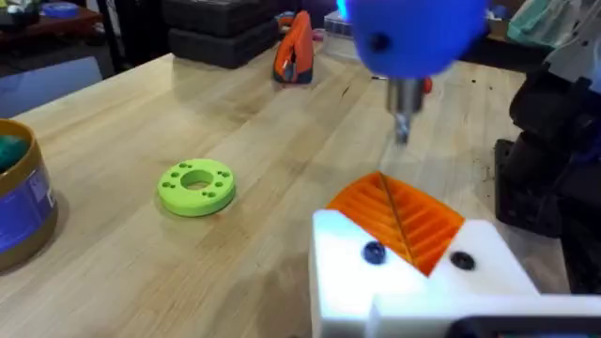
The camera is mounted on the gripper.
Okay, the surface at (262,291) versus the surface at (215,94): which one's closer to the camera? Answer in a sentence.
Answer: The surface at (262,291) sits closer.
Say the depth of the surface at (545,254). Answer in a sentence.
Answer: I'd estimate 0.374 m.
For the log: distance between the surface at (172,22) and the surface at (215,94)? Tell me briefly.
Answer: ~0.230 m
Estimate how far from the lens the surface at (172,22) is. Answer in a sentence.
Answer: It's about 0.728 m away.
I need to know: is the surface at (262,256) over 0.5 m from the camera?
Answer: No.
